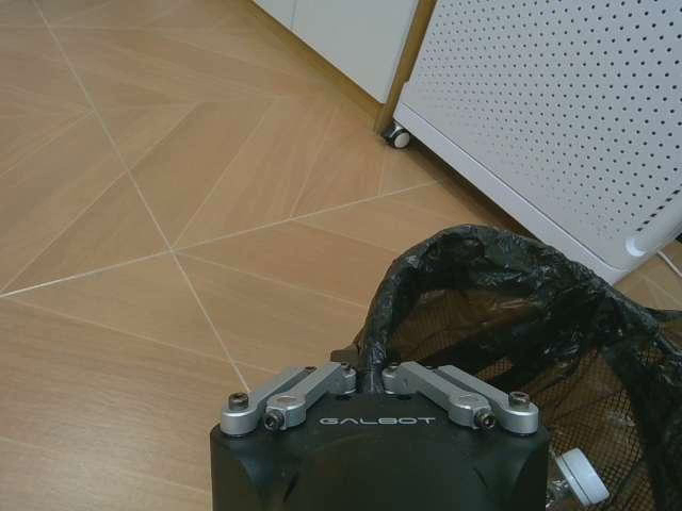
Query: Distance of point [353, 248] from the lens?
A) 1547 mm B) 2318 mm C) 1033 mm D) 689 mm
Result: D
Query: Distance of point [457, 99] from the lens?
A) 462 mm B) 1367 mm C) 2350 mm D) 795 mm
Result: D
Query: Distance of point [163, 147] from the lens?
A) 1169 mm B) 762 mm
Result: B
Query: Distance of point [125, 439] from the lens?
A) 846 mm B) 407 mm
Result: B
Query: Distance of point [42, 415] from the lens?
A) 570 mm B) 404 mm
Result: B
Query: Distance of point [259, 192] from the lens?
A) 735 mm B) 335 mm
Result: A
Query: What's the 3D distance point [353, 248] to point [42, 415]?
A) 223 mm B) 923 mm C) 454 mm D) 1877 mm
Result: C
